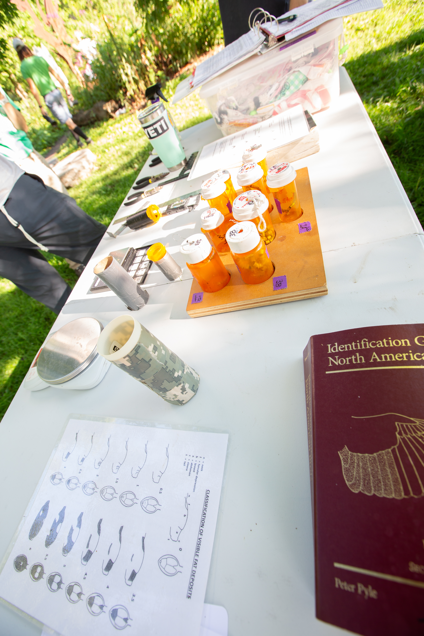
Estimate the camera's range to the mint green tumbler. I need it in centimeters.

Roughly 78.3 cm

From the camera, how far is the white paper near x=248, y=137? I need it in centimeters.

Roughly 71.2 cm

distance camera point x=149, y=307
I need it in centimeters.

Roughly 58.9 cm

how far the mint green tumbler near x=163, y=135 from the white paper near x=248, y=137
I need it in centimeters.

Roughly 20.6 cm

